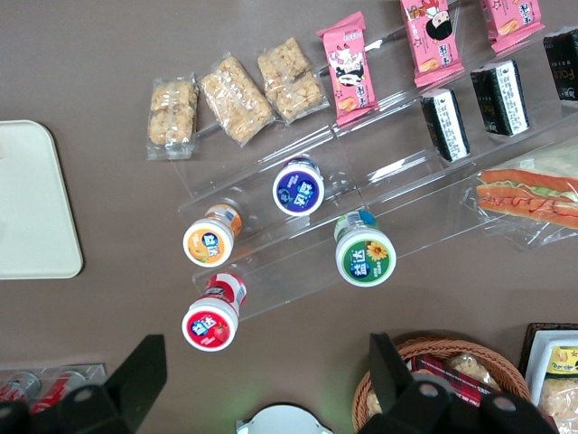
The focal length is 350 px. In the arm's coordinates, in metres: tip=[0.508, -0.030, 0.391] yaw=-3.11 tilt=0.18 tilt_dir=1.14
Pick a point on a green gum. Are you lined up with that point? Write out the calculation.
Green gum: pixel (366, 256)
Spot straight below the gripper: (301, 206)
Error right in the picture: about 0.063 m
Error up in the picture: about -0.031 m
Picture right, in the arm's axes = (cos(yaw), sin(yaw)) = (cos(-3.11), sin(-3.11)) = (-1.000, -0.032)
Picture up, in the arm's axes = (-sin(yaw), cos(yaw)) = (0.032, -1.000)
Move = error right * picture right + error up * picture up = 0.063 * (-1.000, -0.032) + (-0.031) * (0.032, -1.000) = (-0.064, 0.029) m
Goal = tip + move = (0.508, -0.030) + (-0.064, 0.029) = (0.444, -0.001) m
Distance to move = sqrt((-0.064)^2 + 0.029^2) = 0.070 m
Lined up (within 0.02 m)? 0.070 >= 0.02, so no
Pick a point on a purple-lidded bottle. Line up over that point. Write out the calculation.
Purple-lidded bottle: pixel (298, 189)
Spot straight below the gripper: (301, 206)
Error right in the picture: about -0.003 m
Error up in the picture: about 0.019 m
Picture right, in the arm's axes = (cos(yaw), sin(yaw)) = (cos(-3.11), sin(-3.11)) = (-1.000, -0.032)
Picture up, in the arm's axes = (-sin(yaw), cos(yaw)) = (0.032, -1.000)
Move = error right * picture right + error up * picture up = -0.003 * (-1.000, -0.032) + 0.019 * (0.032, -1.000) = (0.004, -0.019) m
Goal = tip + move = (0.508, -0.030) + (0.004, -0.019) = (0.512, -0.049) m
Distance to move = sqrt(0.004^2 + (-0.019)^2) = 0.019 m
Lined up already (within 0.02 m)? 0.019 < 0.02, so yes
